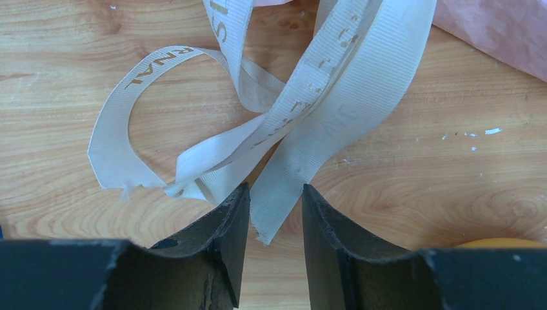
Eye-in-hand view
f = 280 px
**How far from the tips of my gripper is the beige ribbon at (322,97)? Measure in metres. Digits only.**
0.064

